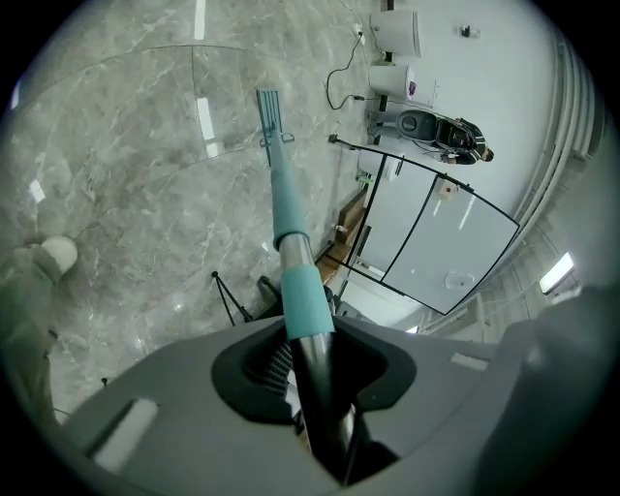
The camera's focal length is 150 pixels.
Looking from the camera, how much further away is the spot at pixel (387, 234) than the spot at pixel (323, 259)?
0.58 m
what is distance between the spot at pixel (323, 259) and the spot at pixel (418, 199)
1.83 m
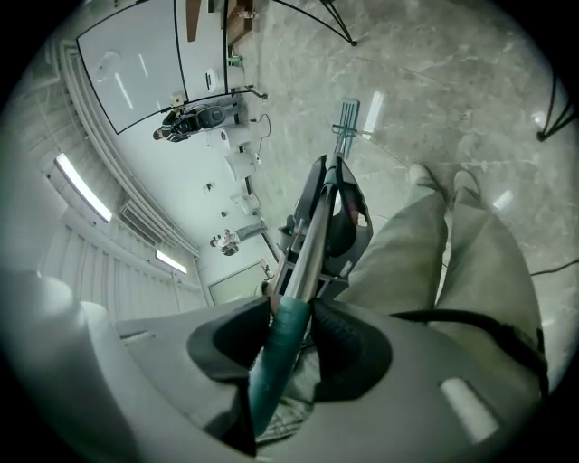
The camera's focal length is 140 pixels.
Looking from the camera, how much further away is the spot at pixel (266, 254) than the spot at pixel (186, 223)?
1.32 m
what is distance between the pole at pixel (313, 244) and the spot at pixel (186, 223)
4.91 m
